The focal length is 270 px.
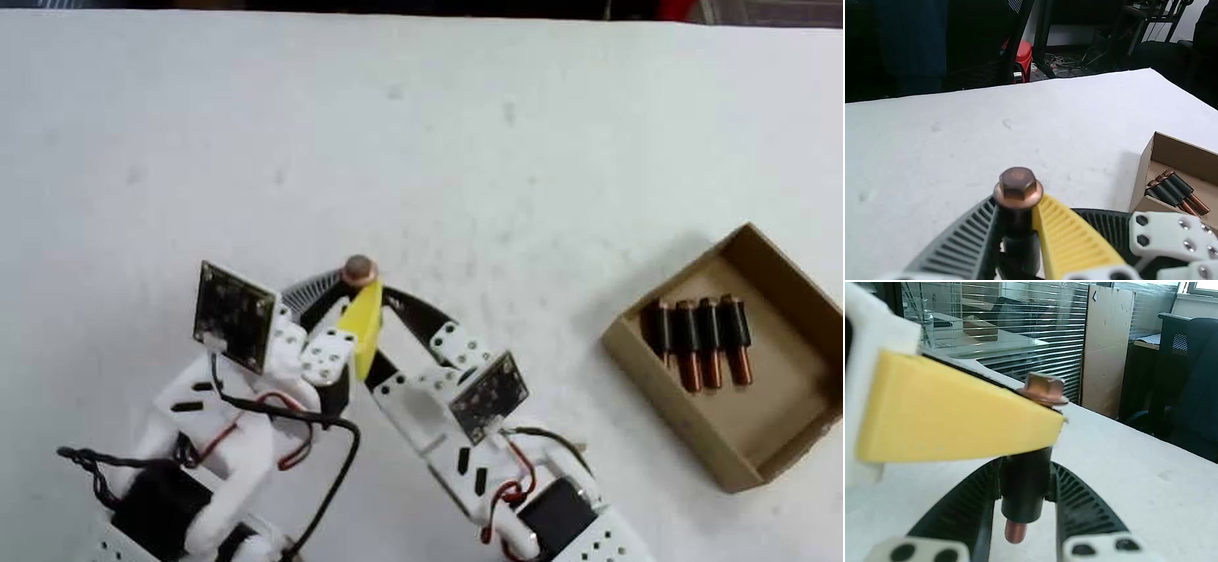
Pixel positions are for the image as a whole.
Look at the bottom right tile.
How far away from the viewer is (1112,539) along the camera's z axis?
0.258ft

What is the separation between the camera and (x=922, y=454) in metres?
0.071

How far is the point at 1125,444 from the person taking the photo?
41.3 centimetres

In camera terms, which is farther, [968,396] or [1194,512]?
[1194,512]

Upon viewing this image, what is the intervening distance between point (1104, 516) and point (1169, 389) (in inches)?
26.46

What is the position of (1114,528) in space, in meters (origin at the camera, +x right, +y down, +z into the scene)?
(0.026, 0.034, 0.085)

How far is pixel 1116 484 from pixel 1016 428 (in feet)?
0.871

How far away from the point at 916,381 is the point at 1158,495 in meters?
0.322

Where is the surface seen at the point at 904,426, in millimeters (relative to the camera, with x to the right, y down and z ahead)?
(-31, 1, 67)

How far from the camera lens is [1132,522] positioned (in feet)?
0.908

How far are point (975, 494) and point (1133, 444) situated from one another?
35.9 cm

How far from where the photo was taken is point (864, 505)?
268mm

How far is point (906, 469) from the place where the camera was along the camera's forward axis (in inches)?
12.53

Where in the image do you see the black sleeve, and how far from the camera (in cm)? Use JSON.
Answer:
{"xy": [1026, 483], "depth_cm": 12.3}

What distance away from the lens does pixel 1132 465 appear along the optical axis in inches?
14.40

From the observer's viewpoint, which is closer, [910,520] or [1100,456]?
[910,520]

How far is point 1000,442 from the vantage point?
9.2 centimetres

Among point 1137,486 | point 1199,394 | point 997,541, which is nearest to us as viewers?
point 997,541
